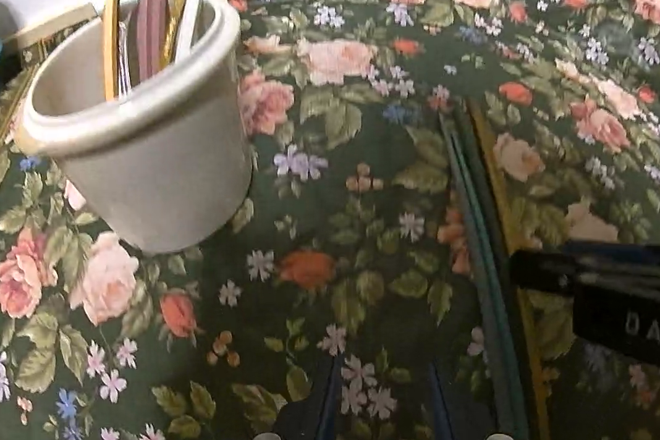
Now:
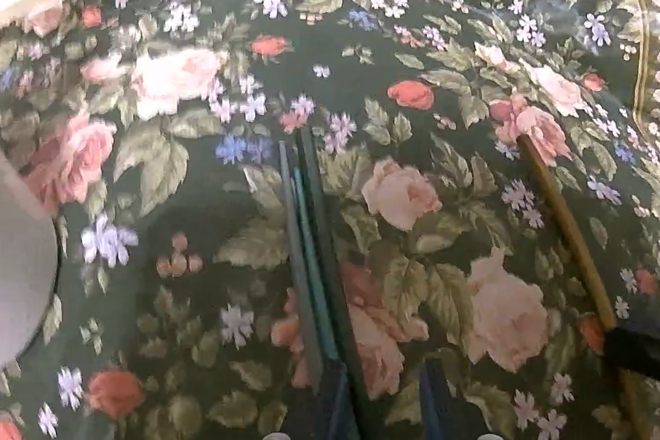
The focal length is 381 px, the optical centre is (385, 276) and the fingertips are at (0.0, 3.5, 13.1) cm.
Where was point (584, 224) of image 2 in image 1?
[643, 193]
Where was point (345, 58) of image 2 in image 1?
[464, 62]
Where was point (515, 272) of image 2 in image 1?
[598, 215]
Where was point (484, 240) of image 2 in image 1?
[576, 193]
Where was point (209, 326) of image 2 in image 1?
[390, 225]
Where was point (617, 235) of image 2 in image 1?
out of view
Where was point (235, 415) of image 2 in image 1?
[411, 288]
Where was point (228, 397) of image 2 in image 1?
[406, 274]
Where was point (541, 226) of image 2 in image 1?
[613, 188]
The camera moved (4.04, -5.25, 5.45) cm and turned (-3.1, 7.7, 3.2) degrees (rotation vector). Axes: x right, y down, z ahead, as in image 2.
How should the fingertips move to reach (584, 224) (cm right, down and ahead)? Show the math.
In image 1: (643, 193)
Lens distortion: too large to triangulate
Depth ≈ 18.3 cm
Right of the camera ≈ 10.7 cm
Down from the camera ≈ -2.8 cm
From the fingertips = (right, down, depth) − fingertips = (10.7, -2.8, 18.3) − (0.0, 3.5, 13.1) = (10.7, -6.3, 5.2) cm
Between the fingers? no
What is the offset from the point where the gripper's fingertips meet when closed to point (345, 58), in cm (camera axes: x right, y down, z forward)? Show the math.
In image 1: (464, 62)
Lens distortion: too large to triangulate
Depth ≈ 19.4 cm
Right of the camera ≈ -2.3 cm
Down from the camera ≈ -12.6 cm
From the fingertips = (right, down, depth) − fingertips = (-2.3, -12.6, 19.4) − (0.0, 3.5, 13.1) = (-2.3, -16.1, 6.3) cm
Between the fingers? no
